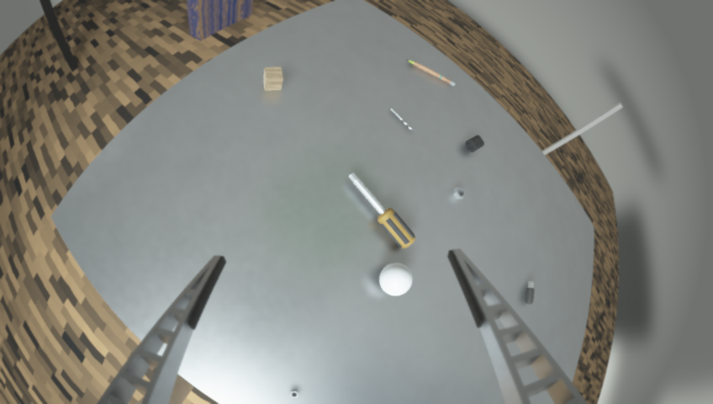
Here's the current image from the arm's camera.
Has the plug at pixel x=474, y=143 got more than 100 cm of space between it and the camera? no
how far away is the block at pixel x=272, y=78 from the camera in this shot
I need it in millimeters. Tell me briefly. The depth of the block at pixel x=272, y=78 is 350 mm.
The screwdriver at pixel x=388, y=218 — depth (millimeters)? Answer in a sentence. From the viewpoint of this photo, the screwdriver at pixel x=388, y=218 is 341 mm away.
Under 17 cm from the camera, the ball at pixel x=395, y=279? no
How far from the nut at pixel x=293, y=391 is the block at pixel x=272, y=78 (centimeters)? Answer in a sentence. From the block at pixel x=272, y=78 to the nut at pixel x=293, y=391 it is 43.4 cm.
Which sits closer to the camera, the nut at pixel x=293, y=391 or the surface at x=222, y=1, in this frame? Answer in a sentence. Between the nut at pixel x=293, y=391 and the surface at x=222, y=1, the one closer to the camera is the nut at pixel x=293, y=391.
